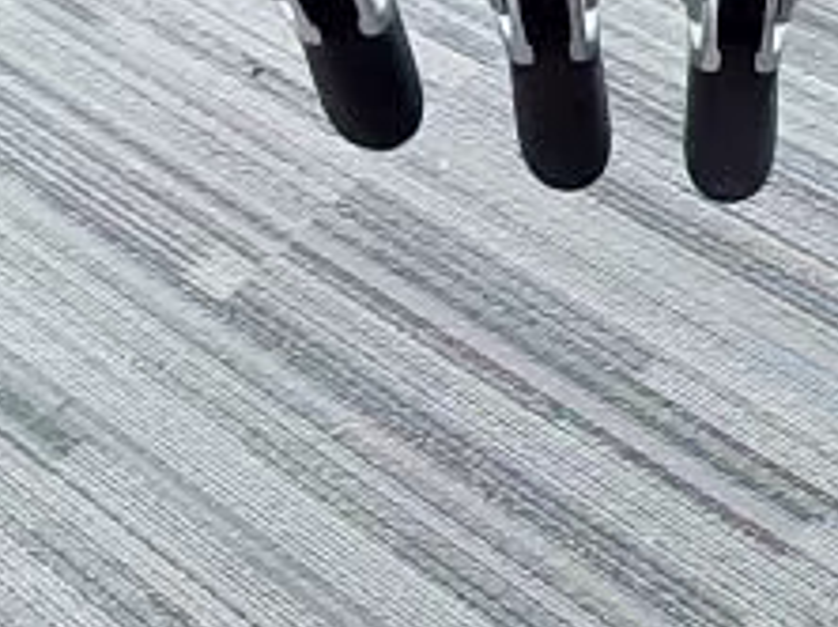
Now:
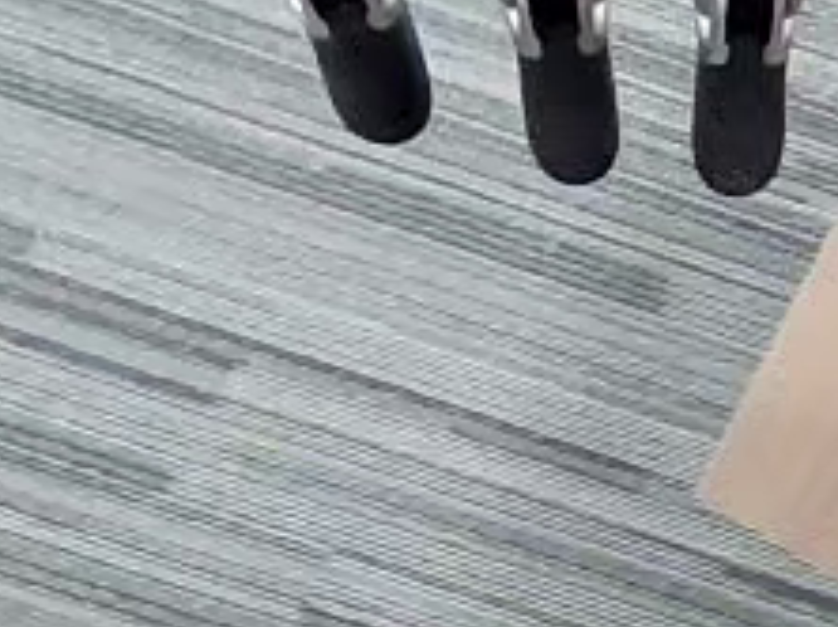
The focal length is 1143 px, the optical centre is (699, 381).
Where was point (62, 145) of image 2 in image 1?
[685, 276]
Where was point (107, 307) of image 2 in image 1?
[703, 437]
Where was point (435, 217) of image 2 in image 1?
out of view
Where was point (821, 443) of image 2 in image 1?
out of view
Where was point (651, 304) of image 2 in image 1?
out of view
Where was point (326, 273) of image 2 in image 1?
out of view
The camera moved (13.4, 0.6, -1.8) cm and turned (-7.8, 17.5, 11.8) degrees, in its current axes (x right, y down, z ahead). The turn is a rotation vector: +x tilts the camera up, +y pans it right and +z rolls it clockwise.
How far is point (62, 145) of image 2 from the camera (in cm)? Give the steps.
Same point in image 1: (685, 276)
Lens distortion: small
Without the rotation = (685, 276) rotated by (7.8, -17.5, -11.8) degrees = (280, 149)
Disparity in x = 280 - 62 = 218 px
Pixels from centre = 280 - 699 = -419 px
Depth = (focal length · move right - pixels from centre · move ahead) / disparity = (1143 · 13.4 - (-419) · (-1.8)) / 218 = (15316.2 - 754.2) / 218 = 14562 / 218 = 66.8 cm
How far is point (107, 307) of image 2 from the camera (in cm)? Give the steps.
Same point in image 1: (703, 437)
Lens distortion: small
Without the rotation = (703, 437) rotated by (7.8, -17.5, -11.8) degrees = (340, 315)
Disparity in x = 340 - 107 = 233 px
Pixels from centre = 340 - 699 = -359 px
Depth = (focal length · move right - pixels from centre · move ahead) / disparity = (1143 · 13.4 - (-359) · (-1.8)) / 233 = (15316.2 - 646.2) / 233 = 14670 / 233 = 63.0 cm
